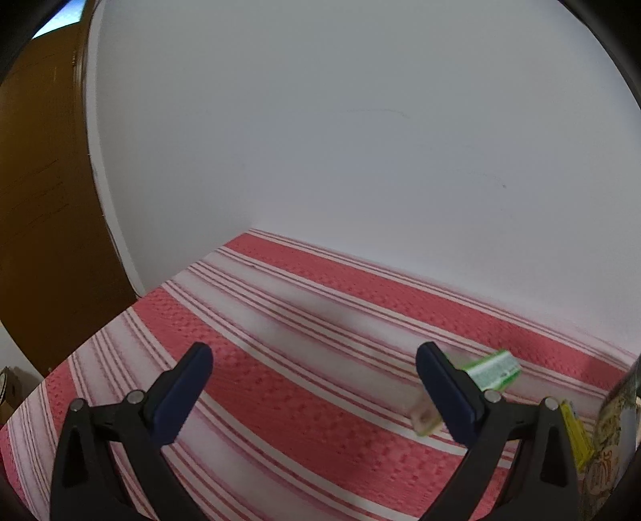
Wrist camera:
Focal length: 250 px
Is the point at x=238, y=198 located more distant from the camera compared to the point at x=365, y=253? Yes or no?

yes

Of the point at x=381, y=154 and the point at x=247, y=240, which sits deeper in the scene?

the point at x=247, y=240

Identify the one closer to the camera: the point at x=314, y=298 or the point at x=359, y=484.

the point at x=359, y=484

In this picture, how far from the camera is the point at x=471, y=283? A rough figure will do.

approximately 269 mm

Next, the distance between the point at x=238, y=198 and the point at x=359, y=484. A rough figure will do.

approximately 447 mm

